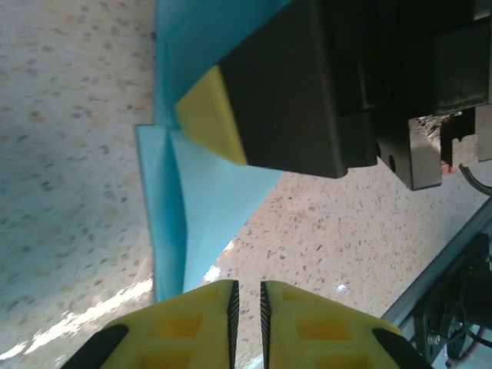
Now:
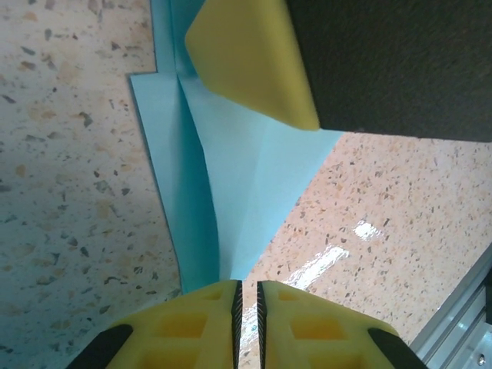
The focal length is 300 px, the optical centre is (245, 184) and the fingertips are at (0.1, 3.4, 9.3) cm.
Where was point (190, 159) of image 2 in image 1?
[170, 180]
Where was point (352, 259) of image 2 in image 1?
[289, 273]
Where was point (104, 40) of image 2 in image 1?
[123, 103]
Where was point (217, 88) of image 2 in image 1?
[194, 138]
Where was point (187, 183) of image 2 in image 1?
[167, 198]
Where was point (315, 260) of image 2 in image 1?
[258, 270]
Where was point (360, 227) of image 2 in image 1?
[297, 249]
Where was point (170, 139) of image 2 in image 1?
[157, 166]
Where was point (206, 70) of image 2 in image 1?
[188, 127]
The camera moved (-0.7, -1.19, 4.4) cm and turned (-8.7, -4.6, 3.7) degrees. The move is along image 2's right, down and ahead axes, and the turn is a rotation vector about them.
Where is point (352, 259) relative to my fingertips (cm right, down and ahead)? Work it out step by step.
Match in image 1: (289, 273)
Lens distortion: small
Corrected for the turn = (289, 273) rotated by (8.7, 4.6, -3.7) degrees = (316, 223)
Parallax in x = 316 - 352 = -36 px
Pixels from centre = 316 - 245 = 71 px
Depth = (focal length * move right - pixels from centre * move ahead) / parallax = (300 * (-0.7) - 71 * 4.4) / (-36) = (-210 - 312.4) / (-36) = -522.4 / (-36) = 14.5 cm
Right of the camera = (x - centre x) * depth / focal length = (352 - 245) * 14.5 / 300 = 5.2 cm
Down from the camera = (y - centre y) * depth / focal length = (259 - 184) * 14.5 / 300 = 3.6 cm
Offset = (right, down, depth) - fingertips = (5.2, 3.6, 14.5) - (0.1, 3.4, 9.3) = (5.1, 0.2, 5.2) cm
Would closing now pinch that exact spot? no
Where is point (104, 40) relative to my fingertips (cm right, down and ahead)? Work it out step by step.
Match in image 1: (123, 103)
Lens distortion: small
Corrected for the turn = (123, 103) rotated by (8.7, 4.6, -3.7) degrees = (138, 63)
Parallax in x = 138 - 104 = 34 px
Pixels from centre = 138 - 245 = -107 px
Depth = (focal length * move right - pixels from centre * move ahead) / parallax = (300 * (-0.7) - (-107) * 4.4) / 34 = (-210 - (-470.8)) / 34 = 260.8 / 34 = 7.7 cm
Right of the camera = (x - centre x) * depth / focal length = (104 - 245) * 7.7 / 300 = -3.6 cm
Down from the camera = (y - centre y) * depth / focal length = (40 - 184) * 7.7 / 300 = -3.7 cm
Offset = (right, down, depth) - fingertips = (-3.6, -3.7, 7.7) - (0.1, 3.4, 9.3) = (-3.7, -7.1, -1.6) cm
Would closing now pinch that exact spot? no
